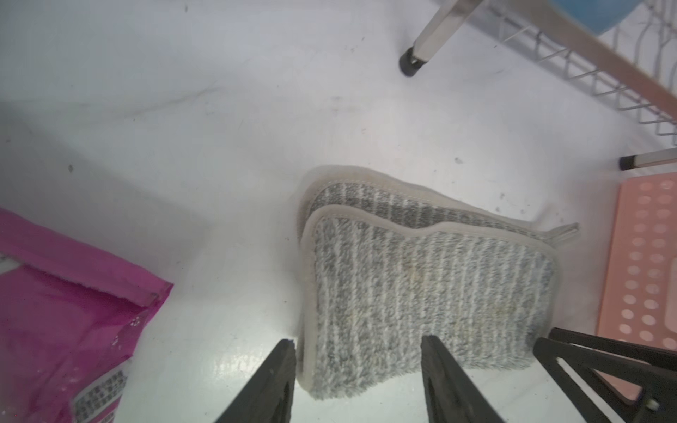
Which lies at a shorter distance from the camera: the spot at x=454, y=203 or the spot at x=140, y=306? The spot at x=140, y=306.
If I'm looking through this camera, how far away is the spot at x=62, y=61? No need to be exact. 110 millimetres.
Which of these two is further from the camera: the spot at x=234, y=233, the spot at x=245, y=402? The spot at x=234, y=233.
For this image, determine the depth of the spot at x=145, y=277. No need to be exact. 122 millimetres.
Roughly how far is the spot at x=454, y=203 from the spot at x=245, y=402 in the actual scene? No need to be exact. 178 millimetres.
what's the real distance the spot at x=62, y=61 to the spot at x=215, y=25
No need to be exact. 70 millimetres.
